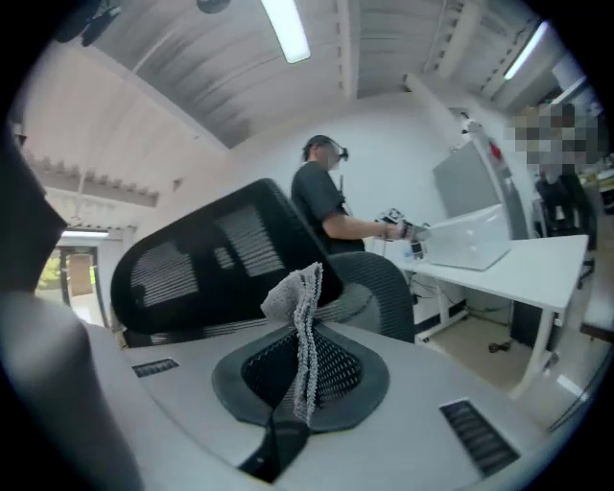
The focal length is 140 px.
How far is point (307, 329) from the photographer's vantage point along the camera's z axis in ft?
0.295

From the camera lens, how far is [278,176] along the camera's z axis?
2126mm

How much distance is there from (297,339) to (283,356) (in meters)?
0.015

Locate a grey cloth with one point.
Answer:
[299, 298]

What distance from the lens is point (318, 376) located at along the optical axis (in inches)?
3.08

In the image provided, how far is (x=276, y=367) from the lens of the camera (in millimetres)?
71

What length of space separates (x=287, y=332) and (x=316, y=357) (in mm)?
27

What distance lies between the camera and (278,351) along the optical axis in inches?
2.91

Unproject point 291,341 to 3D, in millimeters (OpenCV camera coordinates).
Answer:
(-10, 65, 84)

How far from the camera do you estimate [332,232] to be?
0.711m

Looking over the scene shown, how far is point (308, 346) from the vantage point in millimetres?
85

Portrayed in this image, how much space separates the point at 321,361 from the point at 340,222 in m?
0.673

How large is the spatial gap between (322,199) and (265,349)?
697 mm

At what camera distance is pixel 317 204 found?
0.706m

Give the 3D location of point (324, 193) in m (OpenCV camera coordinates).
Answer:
(0.091, -0.249, 0.704)
